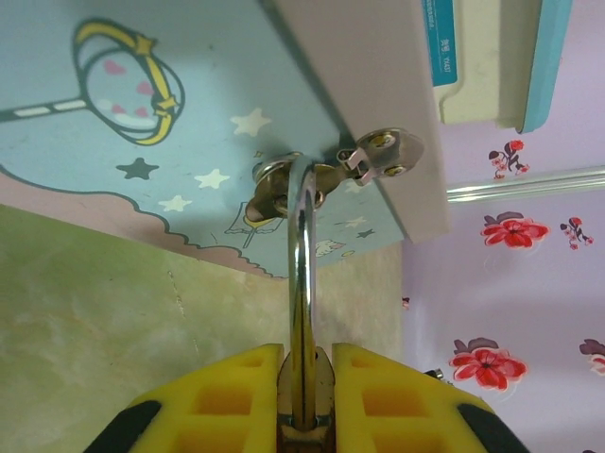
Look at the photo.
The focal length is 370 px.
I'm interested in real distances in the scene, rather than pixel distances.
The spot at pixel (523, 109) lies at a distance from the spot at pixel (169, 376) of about 31.4 cm.
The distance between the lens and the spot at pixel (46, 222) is 10.2 cm.
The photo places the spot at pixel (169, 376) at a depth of 13.9 cm.
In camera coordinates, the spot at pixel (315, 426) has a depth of 6.3 cm.
